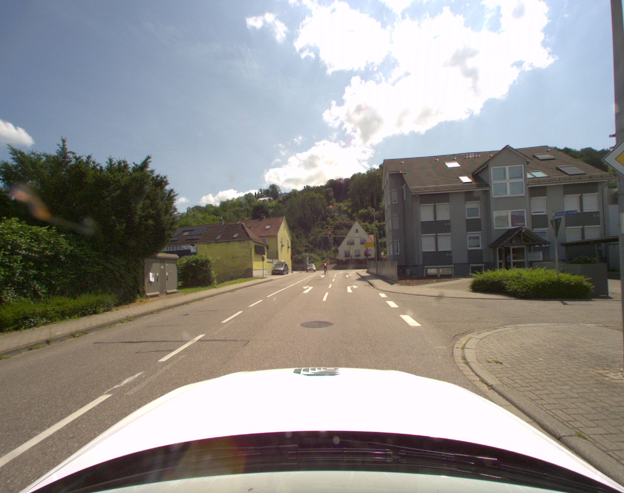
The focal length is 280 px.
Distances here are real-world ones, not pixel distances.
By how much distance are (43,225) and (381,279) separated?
760 inches

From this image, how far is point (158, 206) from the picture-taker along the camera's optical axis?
487 inches

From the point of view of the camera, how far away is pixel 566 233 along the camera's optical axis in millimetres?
22820

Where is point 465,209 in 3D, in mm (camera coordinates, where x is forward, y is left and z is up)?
(24051, -13206, 3118)

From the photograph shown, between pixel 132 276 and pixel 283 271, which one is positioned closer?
pixel 132 276

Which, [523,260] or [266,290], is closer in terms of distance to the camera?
[266,290]

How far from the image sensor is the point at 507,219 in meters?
23.0

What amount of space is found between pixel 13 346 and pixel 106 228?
18.3ft

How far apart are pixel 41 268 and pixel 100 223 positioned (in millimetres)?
2432

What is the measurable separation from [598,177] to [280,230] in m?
37.1

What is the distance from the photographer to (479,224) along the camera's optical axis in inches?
933

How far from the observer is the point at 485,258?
23511 millimetres

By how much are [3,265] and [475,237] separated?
27.6m

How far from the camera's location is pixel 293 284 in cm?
2130

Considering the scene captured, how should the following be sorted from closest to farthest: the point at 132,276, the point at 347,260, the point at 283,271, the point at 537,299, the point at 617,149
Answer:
the point at 617,149 → the point at 537,299 → the point at 132,276 → the point at 283,271 → the point at 347,260

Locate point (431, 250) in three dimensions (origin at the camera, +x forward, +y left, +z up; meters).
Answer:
(23.68, -10.24, -0.43)

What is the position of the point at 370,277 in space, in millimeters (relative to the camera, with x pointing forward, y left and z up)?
(25357, -5404, -2869)

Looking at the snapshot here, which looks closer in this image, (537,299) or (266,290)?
(537,299)

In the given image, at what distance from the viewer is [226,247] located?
35.3 meters

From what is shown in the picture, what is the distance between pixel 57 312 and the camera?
831 centimetres

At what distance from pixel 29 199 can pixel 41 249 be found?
286 cm

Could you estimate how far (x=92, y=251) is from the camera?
33.6 feet

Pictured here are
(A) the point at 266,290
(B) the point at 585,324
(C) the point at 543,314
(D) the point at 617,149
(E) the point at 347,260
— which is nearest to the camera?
(D) the point at 617,149
